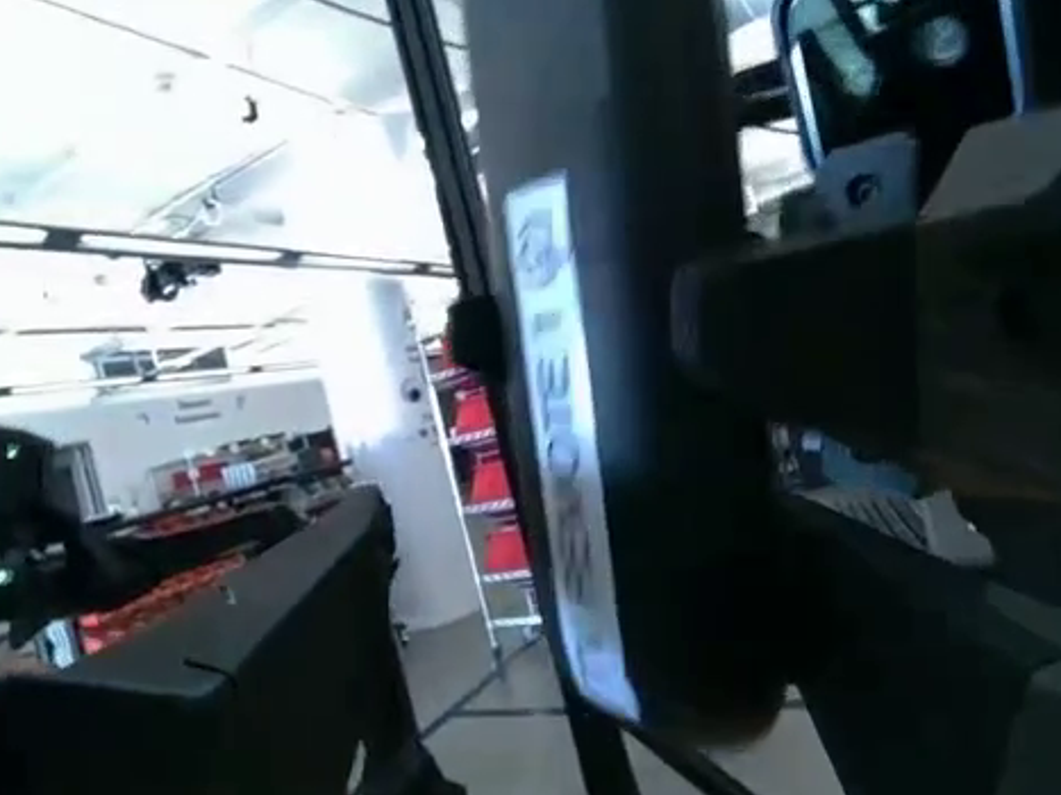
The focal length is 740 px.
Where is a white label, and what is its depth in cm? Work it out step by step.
Position in the image: (539, 216)
Endpoints: (532, 181), (603, 708)
Apparent size = √((603 − 532)² + (708 − 181)²) = 532 px
Real size ≈ 7.5 cm
Depth = focal length × real size ÷ apparent size = 740 × 7.5 ÷ 532 = 10.4 cm
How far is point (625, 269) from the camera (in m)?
0.095
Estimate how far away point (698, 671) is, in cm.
9.9
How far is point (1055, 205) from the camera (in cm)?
9.3
